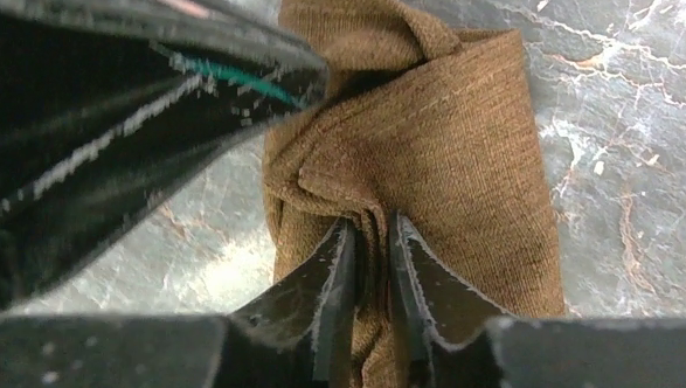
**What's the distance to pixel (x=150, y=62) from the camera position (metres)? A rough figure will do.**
0.09

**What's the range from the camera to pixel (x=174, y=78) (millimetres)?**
91

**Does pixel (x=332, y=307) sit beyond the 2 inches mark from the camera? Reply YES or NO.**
YES.

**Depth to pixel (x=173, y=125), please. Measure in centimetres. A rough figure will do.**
10

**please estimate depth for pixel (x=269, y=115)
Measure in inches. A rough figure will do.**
5

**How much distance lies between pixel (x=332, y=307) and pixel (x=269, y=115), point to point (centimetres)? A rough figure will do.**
5

